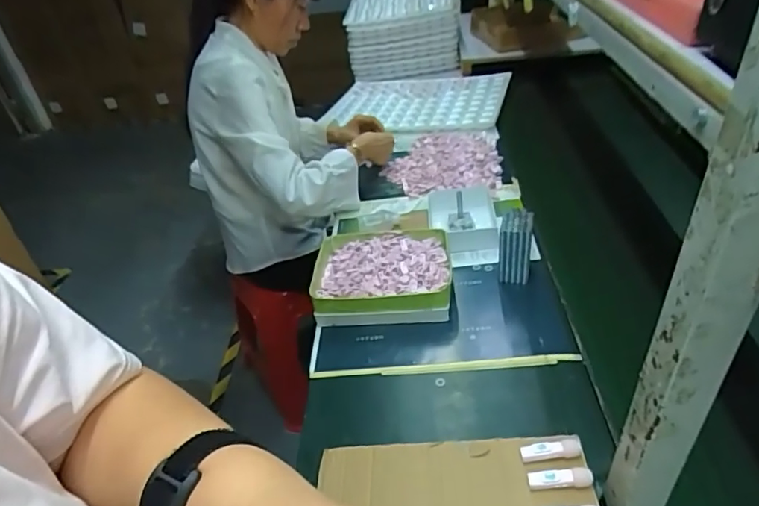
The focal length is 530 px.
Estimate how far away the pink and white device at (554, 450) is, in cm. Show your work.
Edge pixels: (520, 454), (581, 447)
True span ≈ 6.7 cm
Span in pixels = √((581 − 520)² + (454 − 447)²) = 61 px
Distance from the camera = focal length × true span ÷ span in pixels = 530 × 6.7 ÷ 61 = 58.2 cm
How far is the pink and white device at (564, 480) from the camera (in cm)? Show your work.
Edge pixels: (527, 480), (593, 477)
True span ≈ 6.9 cm
Span in pixels = √((593 − 527)² + (480 − 477)²) = 66 px
Distance from the camera = focal length × true span ÷ span in pixels = 530 × 6.9 ÷ 66 = 55.4 cm
